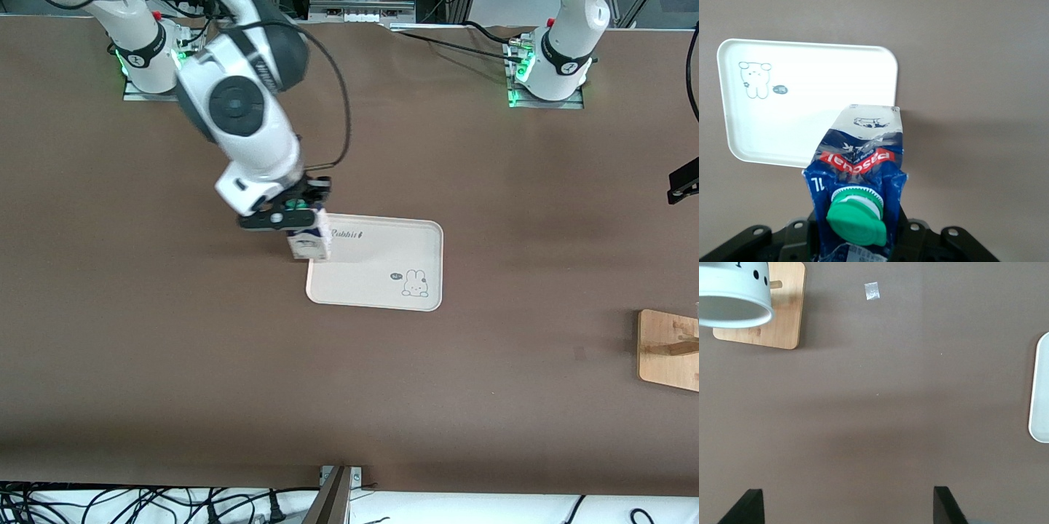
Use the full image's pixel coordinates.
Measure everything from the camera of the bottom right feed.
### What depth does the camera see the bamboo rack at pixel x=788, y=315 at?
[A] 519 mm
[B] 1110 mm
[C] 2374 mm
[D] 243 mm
A

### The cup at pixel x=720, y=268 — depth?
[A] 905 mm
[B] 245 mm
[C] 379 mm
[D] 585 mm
B

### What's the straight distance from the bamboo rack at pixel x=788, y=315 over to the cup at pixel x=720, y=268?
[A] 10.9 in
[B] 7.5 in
A

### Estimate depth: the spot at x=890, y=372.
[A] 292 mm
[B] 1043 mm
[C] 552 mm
C

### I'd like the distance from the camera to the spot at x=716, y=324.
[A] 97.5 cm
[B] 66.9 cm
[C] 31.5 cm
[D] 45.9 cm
C

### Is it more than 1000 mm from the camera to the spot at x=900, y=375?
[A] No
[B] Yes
A

